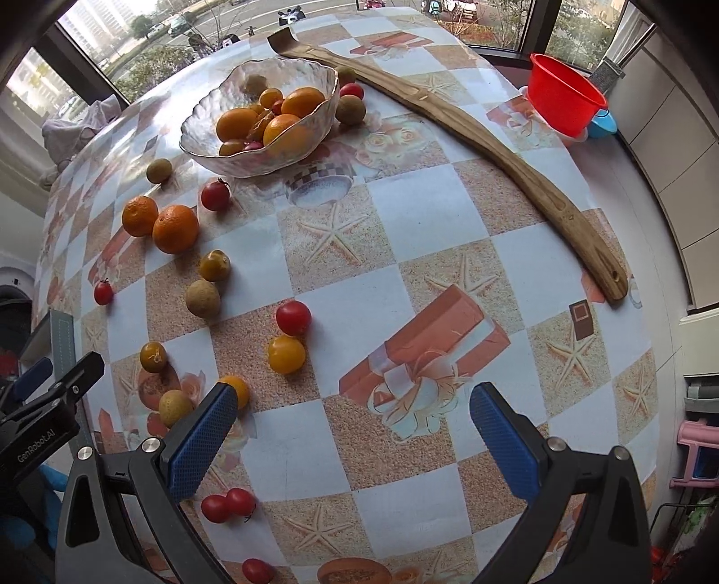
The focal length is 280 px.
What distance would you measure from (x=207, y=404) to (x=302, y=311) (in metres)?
0.08

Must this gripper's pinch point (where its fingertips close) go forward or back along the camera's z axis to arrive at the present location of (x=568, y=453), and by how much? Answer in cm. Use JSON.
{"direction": "back", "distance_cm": 7.5}

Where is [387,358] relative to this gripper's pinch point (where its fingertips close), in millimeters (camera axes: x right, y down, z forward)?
(19, -7, 25)

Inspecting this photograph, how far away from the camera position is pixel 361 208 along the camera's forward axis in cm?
17.4

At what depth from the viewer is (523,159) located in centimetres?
16.6

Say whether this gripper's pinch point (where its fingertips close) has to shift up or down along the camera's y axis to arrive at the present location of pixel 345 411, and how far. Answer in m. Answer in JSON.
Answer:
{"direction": "down", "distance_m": 0.024}

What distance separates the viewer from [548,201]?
148 millimetres

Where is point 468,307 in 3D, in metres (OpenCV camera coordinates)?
(0.069, 0.000, 0.154)

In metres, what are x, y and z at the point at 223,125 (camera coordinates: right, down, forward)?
(-0.104, -0.146, 0.169)

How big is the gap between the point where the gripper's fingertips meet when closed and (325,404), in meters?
0.04

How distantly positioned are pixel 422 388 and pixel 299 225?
12.9 cm

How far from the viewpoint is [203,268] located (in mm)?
161

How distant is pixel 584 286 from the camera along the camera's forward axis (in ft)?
0.47

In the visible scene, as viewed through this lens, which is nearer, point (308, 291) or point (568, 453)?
point (568, 453)

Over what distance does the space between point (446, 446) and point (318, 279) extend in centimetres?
12.7

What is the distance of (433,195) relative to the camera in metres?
0.17

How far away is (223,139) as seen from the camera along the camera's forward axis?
17.7 centimetres

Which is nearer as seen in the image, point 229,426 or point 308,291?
point 229,426

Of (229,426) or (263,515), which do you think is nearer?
(229,426)

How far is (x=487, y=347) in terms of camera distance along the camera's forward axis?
0.486ft

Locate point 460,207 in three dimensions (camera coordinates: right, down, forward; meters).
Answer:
(0.072, -0.066, 0.166)

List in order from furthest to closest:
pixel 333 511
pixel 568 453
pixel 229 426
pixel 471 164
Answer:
pixel 471 164, pixel 333 511, pixel 229 426, pixel 568 453

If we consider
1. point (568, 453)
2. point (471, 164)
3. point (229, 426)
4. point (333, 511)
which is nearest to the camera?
point (568, 453)

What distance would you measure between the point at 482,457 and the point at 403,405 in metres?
0.06

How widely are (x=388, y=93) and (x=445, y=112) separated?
0.06 m

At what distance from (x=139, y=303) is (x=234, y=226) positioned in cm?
10.9

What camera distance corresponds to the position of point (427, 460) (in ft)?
0.46
